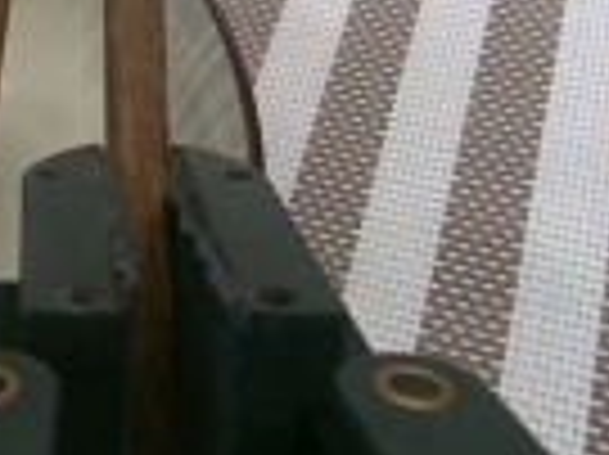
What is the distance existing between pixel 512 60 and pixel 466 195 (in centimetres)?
2.9

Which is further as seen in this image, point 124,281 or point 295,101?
point 295,101

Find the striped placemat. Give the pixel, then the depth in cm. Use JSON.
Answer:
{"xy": [543, 42], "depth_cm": 17.8}

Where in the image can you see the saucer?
[205,60]

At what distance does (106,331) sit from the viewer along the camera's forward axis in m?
0.076

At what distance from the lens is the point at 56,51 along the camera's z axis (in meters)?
0.158

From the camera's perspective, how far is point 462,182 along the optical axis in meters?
0.163

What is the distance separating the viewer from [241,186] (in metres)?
0.097

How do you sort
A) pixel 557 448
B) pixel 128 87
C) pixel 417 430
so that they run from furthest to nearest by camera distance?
pixel 557 448 > pixel 128 87 > pixel 417 430

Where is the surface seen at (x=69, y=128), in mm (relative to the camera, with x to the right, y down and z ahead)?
(-39, -16, 159)

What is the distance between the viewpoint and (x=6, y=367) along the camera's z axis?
7.1cm

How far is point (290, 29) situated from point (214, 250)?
0.325 feet

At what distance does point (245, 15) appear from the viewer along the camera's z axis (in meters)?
0.180

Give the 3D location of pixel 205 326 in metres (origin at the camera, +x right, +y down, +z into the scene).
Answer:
(-0.008, 0.008, 0.082)

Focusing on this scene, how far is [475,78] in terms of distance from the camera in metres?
0.174

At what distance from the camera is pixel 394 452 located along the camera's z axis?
0.225 feet

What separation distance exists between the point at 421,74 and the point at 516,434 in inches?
4.29

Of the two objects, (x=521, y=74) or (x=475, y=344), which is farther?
(x=521, y=74)
